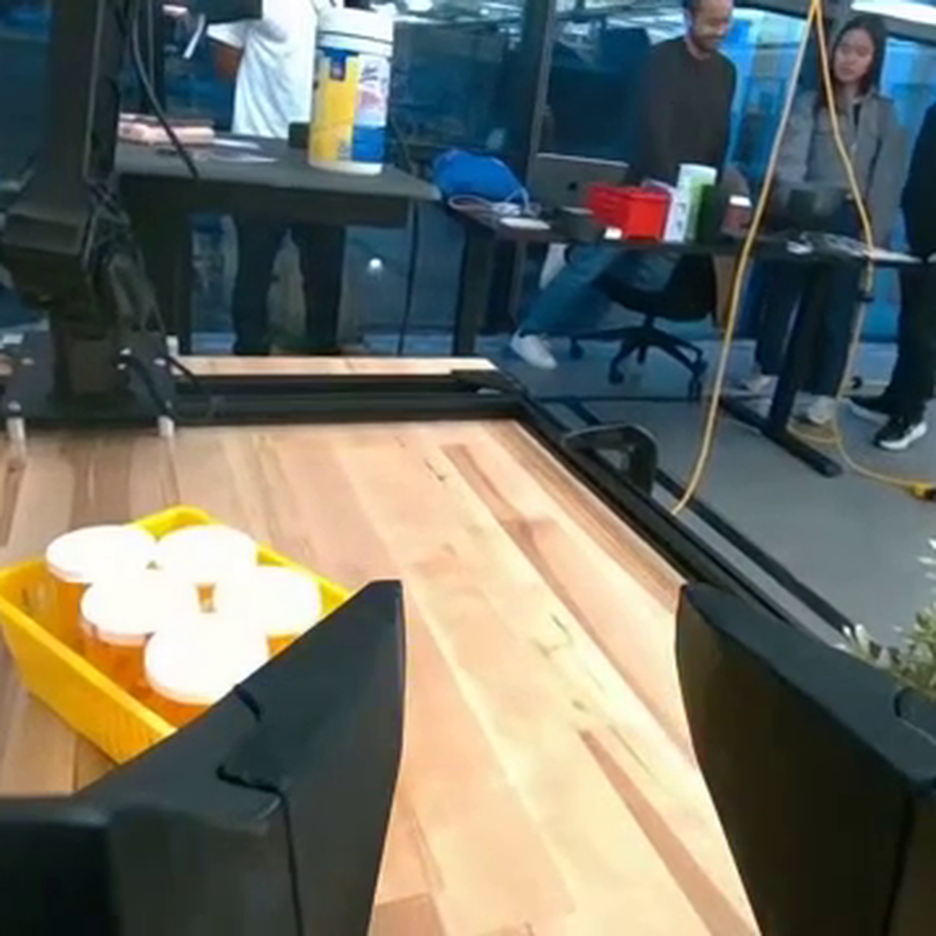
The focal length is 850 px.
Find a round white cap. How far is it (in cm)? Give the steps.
Pixel: (206, 555)
Edge pixels: (157, 555), (256, 555)
Size in the image = 256 − 157 = 99 px
True size ≈ 4.3 cm
Distance from the camera = focal length × true size ÷ size in the image = 850 × 4.3 ÷ 99 = 36.9 cm
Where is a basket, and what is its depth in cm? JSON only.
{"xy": [107, 716], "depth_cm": 32.5}
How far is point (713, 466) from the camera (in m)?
3.081
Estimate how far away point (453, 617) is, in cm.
48.4
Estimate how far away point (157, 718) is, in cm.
30.3
